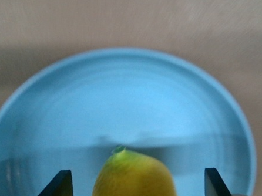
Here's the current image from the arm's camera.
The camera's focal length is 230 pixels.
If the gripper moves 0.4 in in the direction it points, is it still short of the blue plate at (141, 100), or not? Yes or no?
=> yes
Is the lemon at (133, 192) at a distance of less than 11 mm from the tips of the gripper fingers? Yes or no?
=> no
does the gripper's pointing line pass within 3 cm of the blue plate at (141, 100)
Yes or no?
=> no
